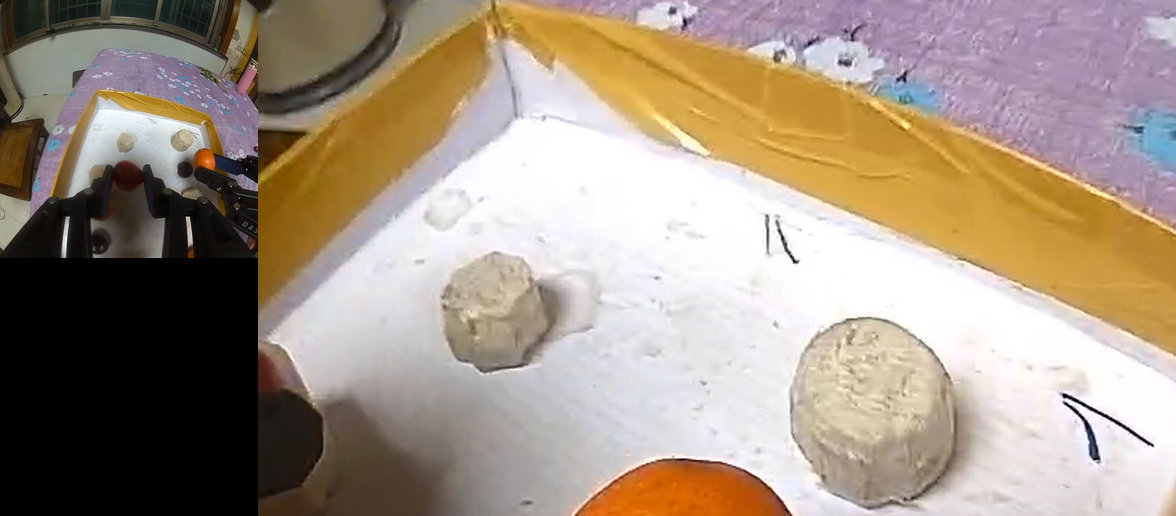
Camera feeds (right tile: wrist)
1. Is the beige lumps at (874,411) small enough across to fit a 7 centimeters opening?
Yes.
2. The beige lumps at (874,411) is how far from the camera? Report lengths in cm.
16.7 centimeters.
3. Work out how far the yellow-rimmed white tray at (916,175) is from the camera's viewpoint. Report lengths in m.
0.206 meters.
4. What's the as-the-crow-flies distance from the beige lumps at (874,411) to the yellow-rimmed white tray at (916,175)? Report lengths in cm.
6.9 centimeters.
